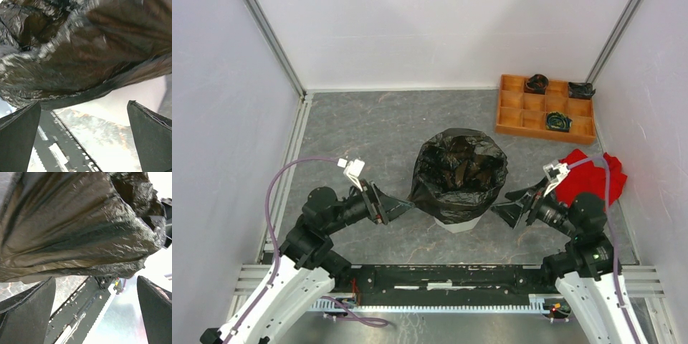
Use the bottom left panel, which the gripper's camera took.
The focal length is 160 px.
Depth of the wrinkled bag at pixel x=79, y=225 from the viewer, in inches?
The wrinkled bag at pixel x=79, y=225 sits about 5.9 in away.

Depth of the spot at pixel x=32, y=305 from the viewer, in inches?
The spot at pixel x=32, y=305 sits about 3.8 in away.

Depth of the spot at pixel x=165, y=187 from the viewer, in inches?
The spot at pixel x=165, y=187 sits about 25.8 in away.

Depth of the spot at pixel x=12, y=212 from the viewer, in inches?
The spot at pixel x=12, y=212 sits about 7.0 in away.

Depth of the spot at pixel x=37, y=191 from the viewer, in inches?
The spot at pixel x=37, y=191 sits about 6.1 in away.

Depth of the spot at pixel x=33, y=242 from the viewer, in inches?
The spot at pixel x=33, y=242 sits about 7.0 in away.

